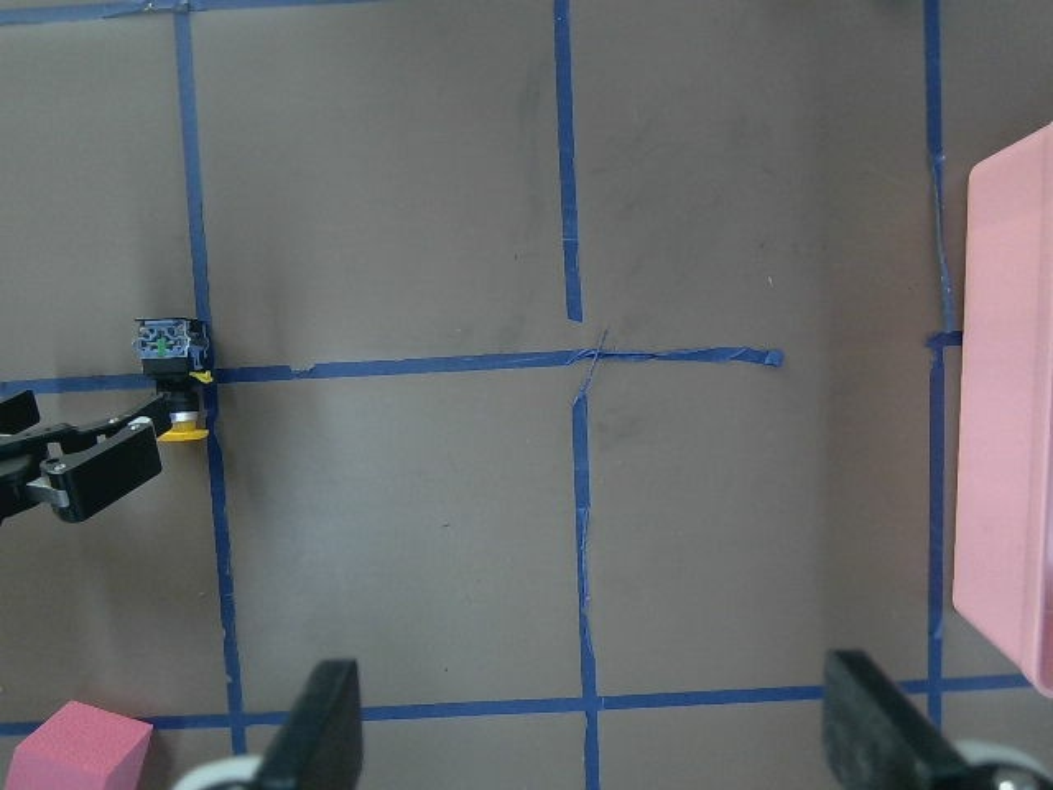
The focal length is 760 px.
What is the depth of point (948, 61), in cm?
48.9
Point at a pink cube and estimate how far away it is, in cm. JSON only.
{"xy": [86, 748], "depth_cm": 48.4}
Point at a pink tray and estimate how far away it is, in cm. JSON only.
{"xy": [1004, 558], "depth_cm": 44.8}
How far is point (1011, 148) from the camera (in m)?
0.45
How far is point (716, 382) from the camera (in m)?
0.50
